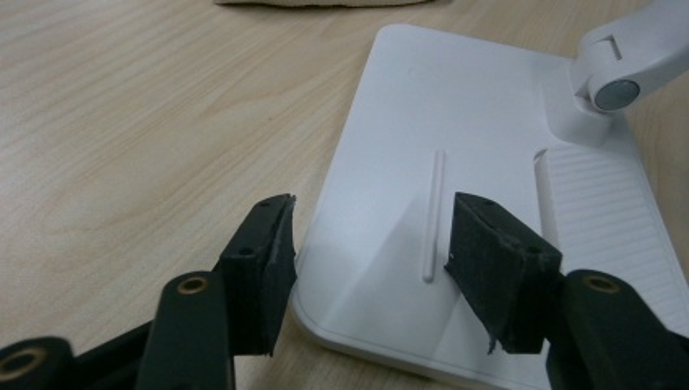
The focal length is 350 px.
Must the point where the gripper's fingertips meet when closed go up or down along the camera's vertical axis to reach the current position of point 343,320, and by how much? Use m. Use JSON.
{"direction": "down", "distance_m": 0.029}

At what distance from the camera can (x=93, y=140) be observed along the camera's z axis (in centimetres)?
13.9

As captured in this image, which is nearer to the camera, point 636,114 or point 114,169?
point 114,169

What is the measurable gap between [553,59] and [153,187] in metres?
0.20

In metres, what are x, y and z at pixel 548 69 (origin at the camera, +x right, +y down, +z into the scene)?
(0.105, -0.065, 0.179)

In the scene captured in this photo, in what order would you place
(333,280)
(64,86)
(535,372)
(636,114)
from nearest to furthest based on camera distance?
(535,372), (333,280), (64,86), (636,114)

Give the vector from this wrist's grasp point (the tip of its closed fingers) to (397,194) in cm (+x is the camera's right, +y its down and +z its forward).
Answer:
(1.0, -0.8, 1.6)

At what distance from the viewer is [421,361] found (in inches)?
3.90

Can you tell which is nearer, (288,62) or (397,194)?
(397,194)

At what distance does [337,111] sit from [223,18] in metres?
0.09

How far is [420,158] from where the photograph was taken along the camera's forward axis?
0.460ft

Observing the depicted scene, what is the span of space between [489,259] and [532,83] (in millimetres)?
131

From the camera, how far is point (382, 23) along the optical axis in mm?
217

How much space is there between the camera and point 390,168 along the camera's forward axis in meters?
0.14

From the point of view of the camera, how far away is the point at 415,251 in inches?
4.14

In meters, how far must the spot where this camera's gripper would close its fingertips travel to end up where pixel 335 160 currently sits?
0.03

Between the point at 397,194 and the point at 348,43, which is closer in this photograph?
the point at 397,194

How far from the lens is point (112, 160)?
135 mm

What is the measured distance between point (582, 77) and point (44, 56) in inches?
9.43

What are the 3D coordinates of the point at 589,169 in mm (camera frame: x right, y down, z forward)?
(97, -10, 138)

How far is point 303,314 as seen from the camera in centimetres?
10.5

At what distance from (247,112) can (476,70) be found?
11.3cm

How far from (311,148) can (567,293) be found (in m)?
0.11

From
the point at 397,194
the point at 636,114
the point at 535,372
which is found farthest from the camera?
the point at 636,114

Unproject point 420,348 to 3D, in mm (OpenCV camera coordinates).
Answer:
(22, 44, 101)

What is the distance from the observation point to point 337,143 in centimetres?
15.4

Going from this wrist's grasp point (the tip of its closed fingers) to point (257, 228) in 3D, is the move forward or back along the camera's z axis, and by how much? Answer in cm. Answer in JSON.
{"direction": "back", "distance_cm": 3.5}
